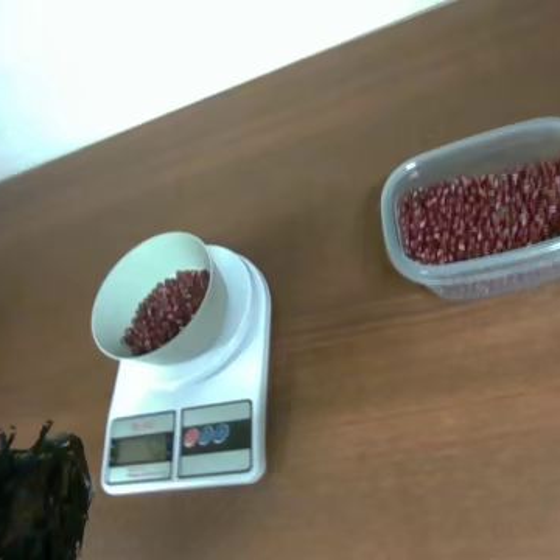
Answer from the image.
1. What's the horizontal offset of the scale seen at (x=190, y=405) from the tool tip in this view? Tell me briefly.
Estimate: 0.125m left.
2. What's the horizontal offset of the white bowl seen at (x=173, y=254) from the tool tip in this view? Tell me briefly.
Estimate: 0.153m left.
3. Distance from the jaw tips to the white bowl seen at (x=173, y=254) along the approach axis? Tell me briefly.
0.362m.
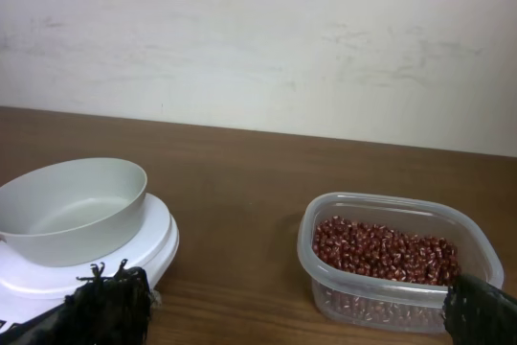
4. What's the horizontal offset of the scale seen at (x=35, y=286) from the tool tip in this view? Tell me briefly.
Estimate: 0.212m left.
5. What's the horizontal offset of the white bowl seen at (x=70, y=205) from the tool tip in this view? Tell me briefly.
Estimate: 0.239m left.
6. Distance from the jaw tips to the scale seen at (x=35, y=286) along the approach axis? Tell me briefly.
0.111m.
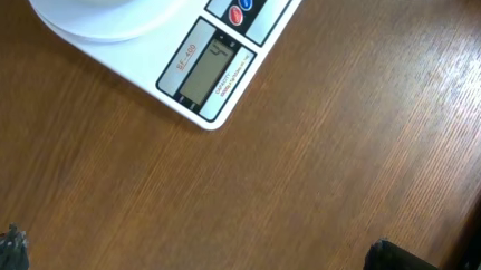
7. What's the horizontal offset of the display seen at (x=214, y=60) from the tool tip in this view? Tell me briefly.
Estimate: 0.011m right.
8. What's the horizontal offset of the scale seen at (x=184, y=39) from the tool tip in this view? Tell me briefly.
Estimate: 0.013m left.
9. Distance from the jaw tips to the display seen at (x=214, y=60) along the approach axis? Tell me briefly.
0.215m.
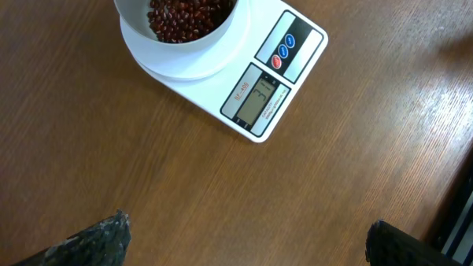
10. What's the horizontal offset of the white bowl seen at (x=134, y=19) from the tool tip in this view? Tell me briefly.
Estimate: 0.117m left.
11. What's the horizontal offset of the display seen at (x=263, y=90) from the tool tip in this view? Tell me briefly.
Estimate: 0.013m right.
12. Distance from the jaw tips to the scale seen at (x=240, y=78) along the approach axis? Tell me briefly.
0.220m.
